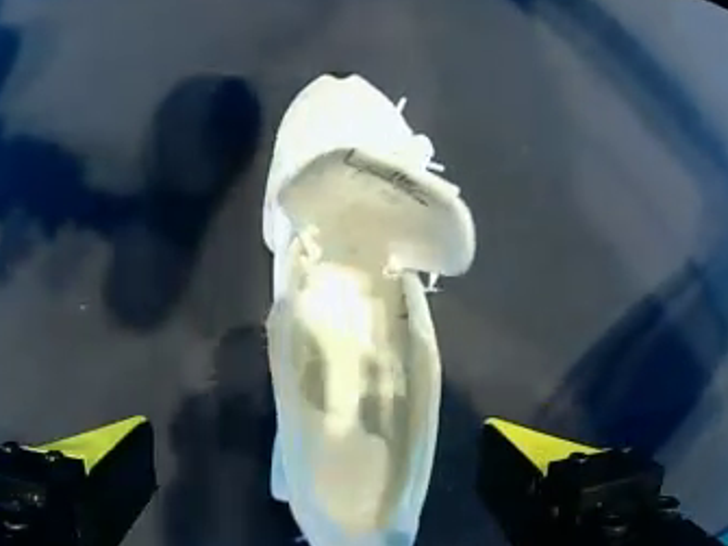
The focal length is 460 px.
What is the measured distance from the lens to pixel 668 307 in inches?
12.84

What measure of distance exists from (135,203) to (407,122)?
21.2 cm

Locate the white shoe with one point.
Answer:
(353,351)

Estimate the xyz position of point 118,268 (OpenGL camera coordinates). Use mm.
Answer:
(-173, 2, -292)

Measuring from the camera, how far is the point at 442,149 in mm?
334

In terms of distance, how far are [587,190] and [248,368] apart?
0.292 m

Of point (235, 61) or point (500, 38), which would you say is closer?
point (235, 61)

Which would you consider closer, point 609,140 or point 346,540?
point 346,540

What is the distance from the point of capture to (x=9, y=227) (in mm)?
288

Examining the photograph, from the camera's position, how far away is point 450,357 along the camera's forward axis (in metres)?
0.302

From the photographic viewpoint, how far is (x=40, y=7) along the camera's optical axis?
33.4 cm

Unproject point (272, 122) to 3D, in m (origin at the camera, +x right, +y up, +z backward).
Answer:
(-0.067, 0.112, -0.326)

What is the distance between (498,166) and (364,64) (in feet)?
0.441

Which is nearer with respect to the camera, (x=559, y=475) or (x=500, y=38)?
(x=559, y=475)

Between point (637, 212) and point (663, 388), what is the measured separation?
148 millimetres

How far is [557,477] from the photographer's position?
0.244ft

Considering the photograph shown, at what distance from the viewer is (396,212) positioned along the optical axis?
0.169 m

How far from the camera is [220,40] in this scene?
338mm
